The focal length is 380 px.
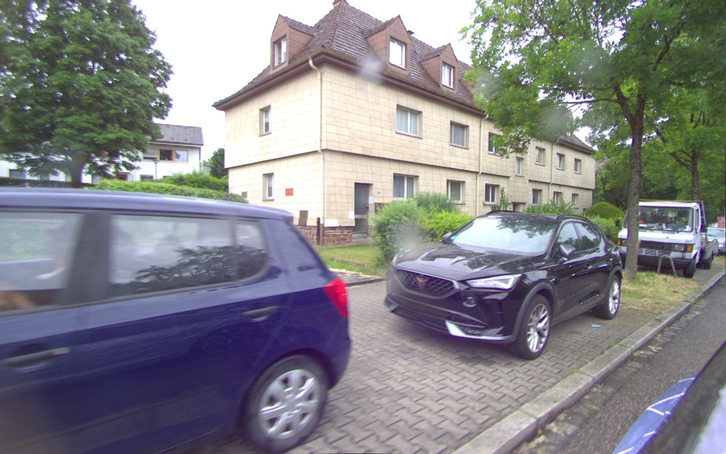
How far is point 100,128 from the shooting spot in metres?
24.0

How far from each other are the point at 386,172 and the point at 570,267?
10690 millimetres

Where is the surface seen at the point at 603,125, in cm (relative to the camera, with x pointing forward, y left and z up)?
(1036, -678, 259)

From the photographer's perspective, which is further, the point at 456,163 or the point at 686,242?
the point at 456,163

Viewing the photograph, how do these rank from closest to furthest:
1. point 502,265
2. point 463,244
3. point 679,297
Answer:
point 502,265 → point 463,244 → point 679,297

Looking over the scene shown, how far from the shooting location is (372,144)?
14.0 metres

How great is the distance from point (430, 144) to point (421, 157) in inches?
32.2

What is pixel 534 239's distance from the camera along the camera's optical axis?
257 inches

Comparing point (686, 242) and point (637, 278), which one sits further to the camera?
point (686, 242)

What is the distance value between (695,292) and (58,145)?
28645mm

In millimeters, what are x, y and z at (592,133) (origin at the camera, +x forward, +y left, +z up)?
(11010, -6869, 2520)

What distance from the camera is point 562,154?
28376mm

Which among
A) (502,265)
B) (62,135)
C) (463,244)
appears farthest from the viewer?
(62,135)

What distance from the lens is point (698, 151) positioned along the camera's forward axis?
17.3 metres

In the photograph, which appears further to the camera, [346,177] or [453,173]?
[453,173]

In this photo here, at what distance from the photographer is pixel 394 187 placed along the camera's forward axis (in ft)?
51.4

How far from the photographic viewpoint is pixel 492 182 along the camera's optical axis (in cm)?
2046

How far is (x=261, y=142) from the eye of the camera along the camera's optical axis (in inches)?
619

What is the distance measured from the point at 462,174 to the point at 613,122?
8.29 m

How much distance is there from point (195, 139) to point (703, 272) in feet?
133

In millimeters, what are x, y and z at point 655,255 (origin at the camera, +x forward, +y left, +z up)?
(10960, -8676, -936)

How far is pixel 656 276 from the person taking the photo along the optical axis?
952 centimetres

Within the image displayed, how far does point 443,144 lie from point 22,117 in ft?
76.3
